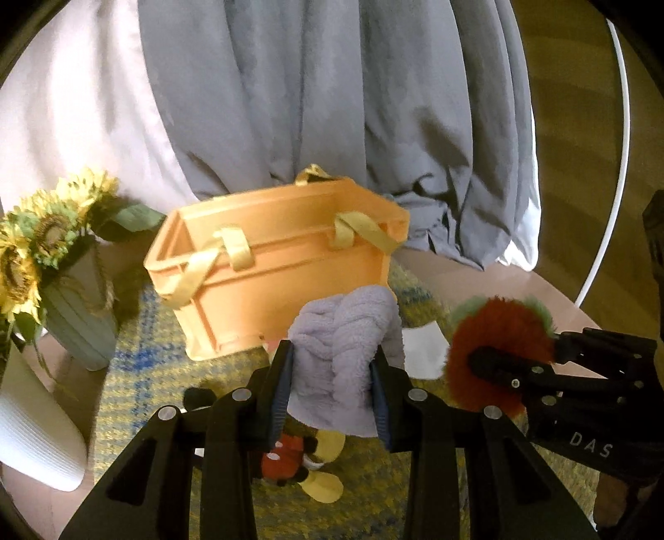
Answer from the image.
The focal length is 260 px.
distance from camera to the surface at x=201, y=428: 6.5 cm.
the orange basket at x=266, y=266 camera distance: 23.8 cm.
depth order the surface at x=395, y=159 vs the surface at x=305, y=434 - farther: The surface at x=395, y=159.
the white paper at x=423, y=353 depth: 27.8 cm.
the surface at x=133, y=419-the surface at x=117, y=253 closer to camera: The surface at x=133, y=419.
the surface at x=233, y=477 vs the surface at x=228, y=352 farther: The surface at x=228, y=352.
